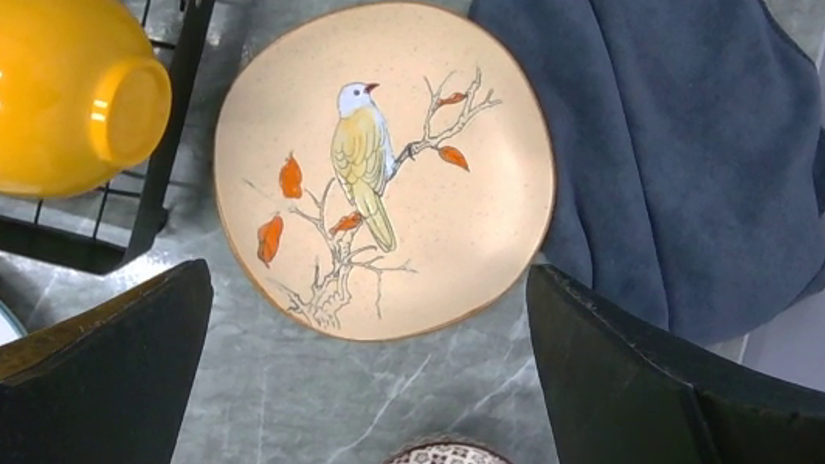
the cream bird plate @ (383, 165) width (real): 0.199 metres
distance from the blue cloth @ (701, 171) to the cream bird plate @ (383, 165): 0.200 metres
